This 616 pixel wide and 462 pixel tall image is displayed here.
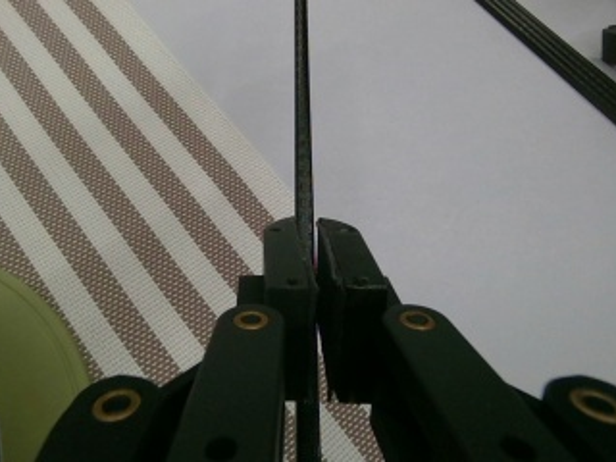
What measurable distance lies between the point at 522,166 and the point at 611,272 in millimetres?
64

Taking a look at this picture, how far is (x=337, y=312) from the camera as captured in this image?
0.261 ft

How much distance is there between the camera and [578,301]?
202 millimetres

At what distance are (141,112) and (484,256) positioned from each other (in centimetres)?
17.3

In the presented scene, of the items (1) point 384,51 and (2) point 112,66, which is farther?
(1) point 384,51

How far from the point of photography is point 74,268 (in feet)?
0.519

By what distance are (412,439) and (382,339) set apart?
1.6cm

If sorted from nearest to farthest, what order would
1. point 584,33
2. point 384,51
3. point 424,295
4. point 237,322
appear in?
point 237,322 → point 424,295 → point 384,51 → point 584,33

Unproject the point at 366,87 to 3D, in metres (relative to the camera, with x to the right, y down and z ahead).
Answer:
(0.030, -0.075, 0.222)

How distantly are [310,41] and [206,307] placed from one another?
0.500 feet

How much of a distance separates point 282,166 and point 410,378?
0.475 ft

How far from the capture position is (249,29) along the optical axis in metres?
0.221

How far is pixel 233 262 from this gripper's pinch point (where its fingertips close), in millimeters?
67

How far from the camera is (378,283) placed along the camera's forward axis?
7.8 cm

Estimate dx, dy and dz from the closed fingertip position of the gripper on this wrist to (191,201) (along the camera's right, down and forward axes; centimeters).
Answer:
(-5.0, -2.1, 6.5)

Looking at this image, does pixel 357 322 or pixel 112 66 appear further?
pixel 112 66

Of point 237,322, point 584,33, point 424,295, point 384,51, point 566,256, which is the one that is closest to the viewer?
point 237,322

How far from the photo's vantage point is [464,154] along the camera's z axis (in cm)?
21.9

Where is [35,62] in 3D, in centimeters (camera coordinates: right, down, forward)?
(-13.0, -8.1, 18.8)

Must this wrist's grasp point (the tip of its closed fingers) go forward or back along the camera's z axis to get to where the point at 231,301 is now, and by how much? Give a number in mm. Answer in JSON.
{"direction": "forward", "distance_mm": 53}

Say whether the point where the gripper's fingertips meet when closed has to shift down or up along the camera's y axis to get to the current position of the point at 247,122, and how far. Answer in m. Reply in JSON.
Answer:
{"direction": "up", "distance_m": 0.060}

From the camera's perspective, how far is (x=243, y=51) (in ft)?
0.704

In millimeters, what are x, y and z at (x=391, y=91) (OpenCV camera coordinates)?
(43, -74, 224)

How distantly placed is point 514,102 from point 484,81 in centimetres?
2.0

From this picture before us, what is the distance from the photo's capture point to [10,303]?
14.4 cm

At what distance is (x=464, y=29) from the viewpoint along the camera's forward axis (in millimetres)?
253

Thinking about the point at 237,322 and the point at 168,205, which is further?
the point at 168,205
